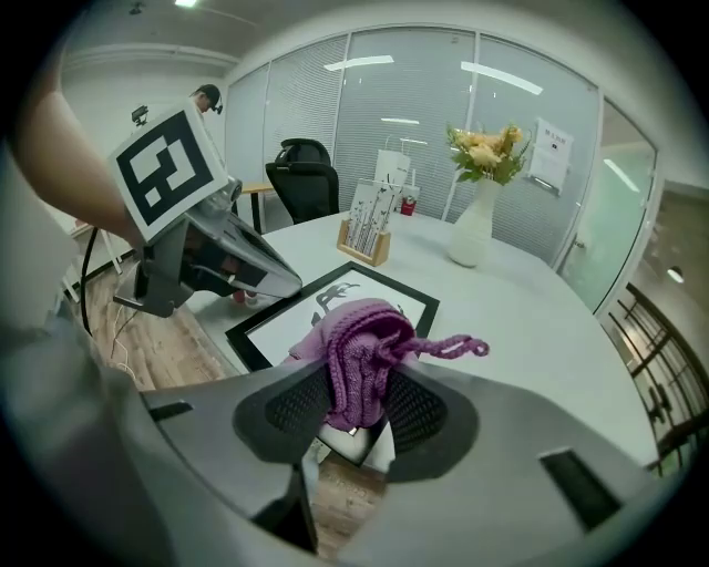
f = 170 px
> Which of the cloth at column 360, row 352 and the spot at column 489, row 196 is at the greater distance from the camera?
the spot at column 489, row 196
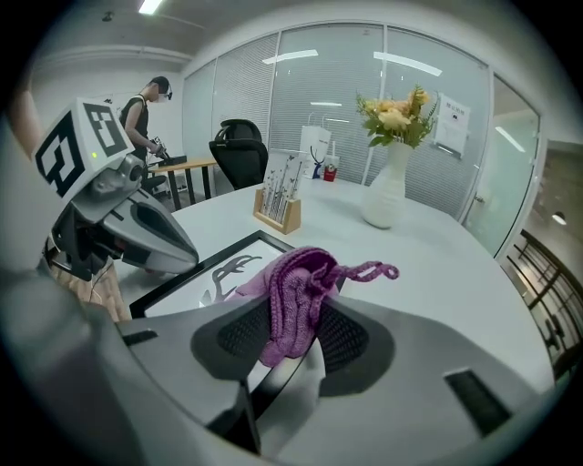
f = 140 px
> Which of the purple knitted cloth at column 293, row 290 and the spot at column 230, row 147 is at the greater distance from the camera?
the spot at column 230, row 147
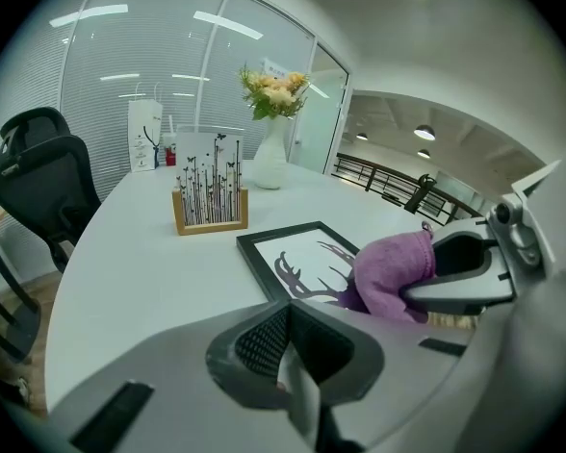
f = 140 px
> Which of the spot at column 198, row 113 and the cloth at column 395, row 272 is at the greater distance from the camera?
the spot at column 198, row 113
